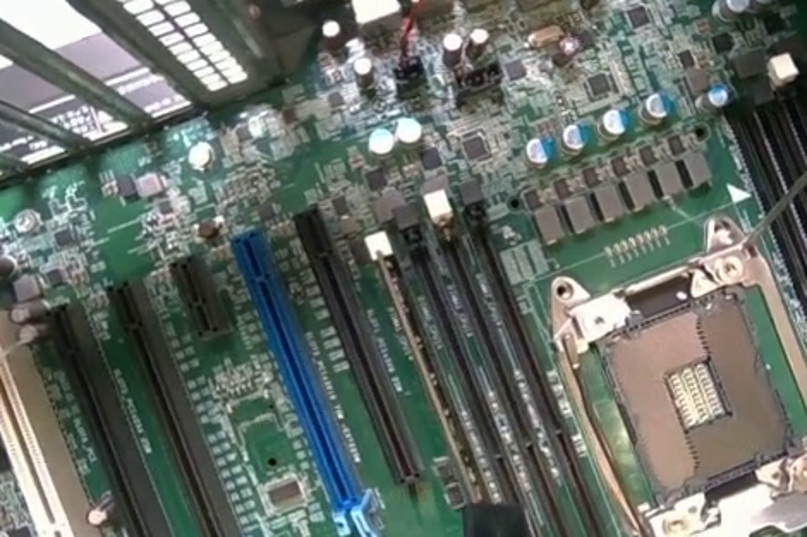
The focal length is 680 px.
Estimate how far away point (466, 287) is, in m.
0.219
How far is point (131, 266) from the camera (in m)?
0.217
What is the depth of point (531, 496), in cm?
21.8
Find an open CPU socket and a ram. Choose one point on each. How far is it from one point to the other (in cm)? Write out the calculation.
Open CPU socket: at (696, 400), depth ≈ 22.3 cm
Ram: at (435, 380), depth ≈ 21.7 cm
Offset across the image ≈ 8.7 cm
Depth offset = 22.3 - 21.7 = 0.6 cm
Total distance = √(offset across the image² + depth offset²) = √(8.7² + 0.6²) = 8.7 cm
